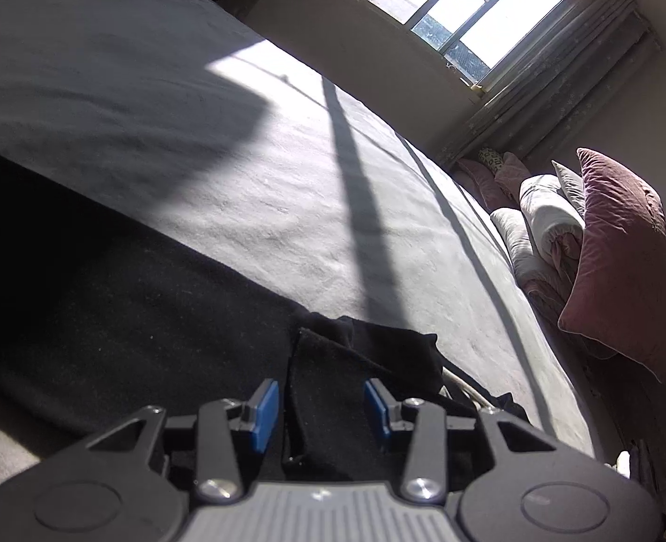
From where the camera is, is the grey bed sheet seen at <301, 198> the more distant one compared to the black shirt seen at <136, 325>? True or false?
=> true
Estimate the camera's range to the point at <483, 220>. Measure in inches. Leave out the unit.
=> 46.5
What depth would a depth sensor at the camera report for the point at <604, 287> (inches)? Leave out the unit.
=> 26.7
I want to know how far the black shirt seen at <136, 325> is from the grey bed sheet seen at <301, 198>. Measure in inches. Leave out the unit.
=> 9.0
